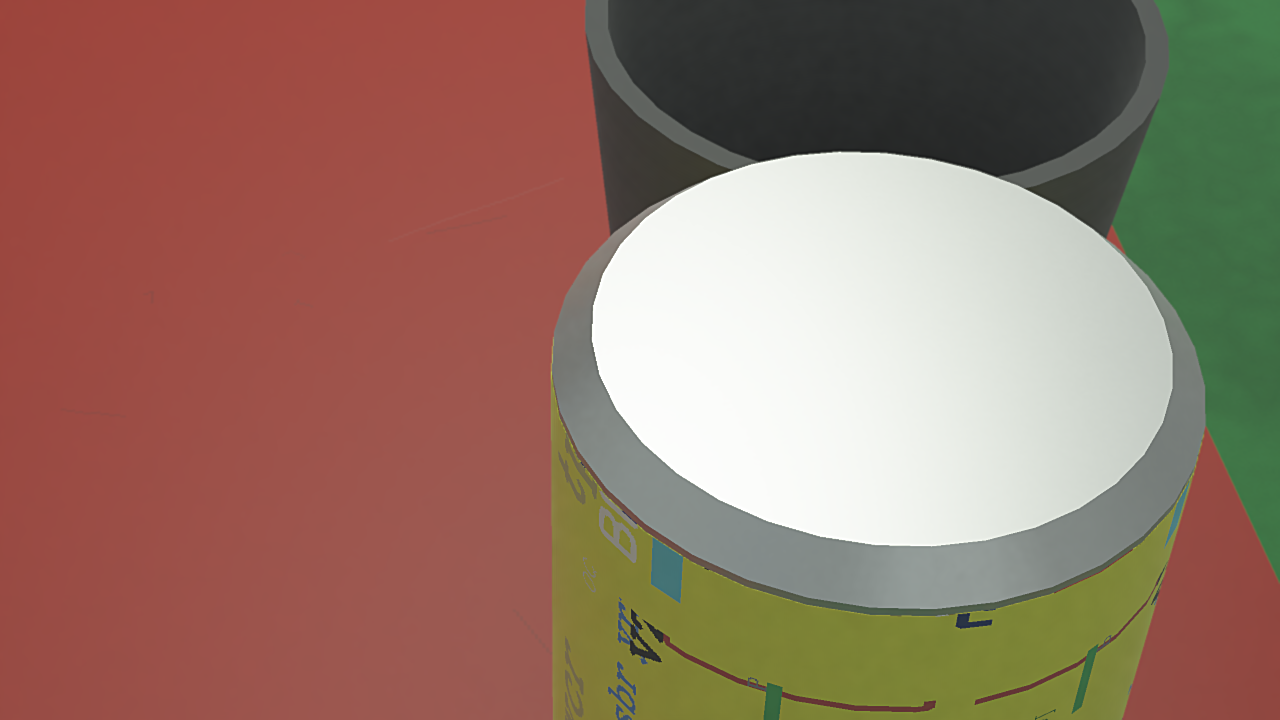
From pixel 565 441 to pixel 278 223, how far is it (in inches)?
8.49

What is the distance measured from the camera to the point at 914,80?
32.5cm

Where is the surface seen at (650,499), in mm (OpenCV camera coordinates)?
(1, 13, 200)

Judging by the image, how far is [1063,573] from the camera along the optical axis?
7.70 inches

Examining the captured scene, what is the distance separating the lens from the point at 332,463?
367 millimetres

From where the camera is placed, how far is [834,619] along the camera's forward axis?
0.195 meters

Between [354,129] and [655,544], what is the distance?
0.826 ft

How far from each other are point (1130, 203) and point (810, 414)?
23.7cm

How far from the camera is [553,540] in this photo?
230mm

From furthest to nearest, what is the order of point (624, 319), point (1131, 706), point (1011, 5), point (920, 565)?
point (1131, 706)
point (1011, 5)
point (624, 319)
point (920, 565)

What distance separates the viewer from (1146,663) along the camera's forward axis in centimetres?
34.0

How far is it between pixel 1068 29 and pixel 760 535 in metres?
0.134

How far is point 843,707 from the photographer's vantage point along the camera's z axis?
0.203 metres

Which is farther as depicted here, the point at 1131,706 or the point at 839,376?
the point at 1131,706

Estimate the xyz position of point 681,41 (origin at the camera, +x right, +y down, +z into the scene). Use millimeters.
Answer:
(6, -46, 311)

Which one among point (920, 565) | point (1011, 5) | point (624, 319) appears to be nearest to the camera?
point (920, 565)

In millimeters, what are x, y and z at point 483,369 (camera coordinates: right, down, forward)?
(-28, 2, 385)

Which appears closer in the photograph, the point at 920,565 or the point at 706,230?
the point at 920,565

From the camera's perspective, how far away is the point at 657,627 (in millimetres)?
208

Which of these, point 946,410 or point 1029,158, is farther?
point 1029,158

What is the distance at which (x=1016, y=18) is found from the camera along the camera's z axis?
31.0 centimetres

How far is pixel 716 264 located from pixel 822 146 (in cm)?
11.8

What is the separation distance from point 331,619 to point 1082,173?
0.147 metres
